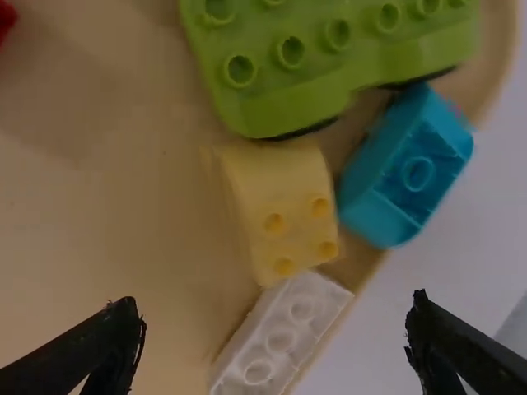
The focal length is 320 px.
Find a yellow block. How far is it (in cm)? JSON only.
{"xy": [289, 217], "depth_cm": 10.5}
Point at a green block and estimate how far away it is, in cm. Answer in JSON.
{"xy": [280, 66], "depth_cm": 9.0}
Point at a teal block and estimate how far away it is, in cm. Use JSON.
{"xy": [407, 164], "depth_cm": 11.5}
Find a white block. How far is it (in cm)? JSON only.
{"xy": [283, 334], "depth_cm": 13.0}
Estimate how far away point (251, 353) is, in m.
0.13
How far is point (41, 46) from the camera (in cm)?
8.9
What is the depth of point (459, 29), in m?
0.10
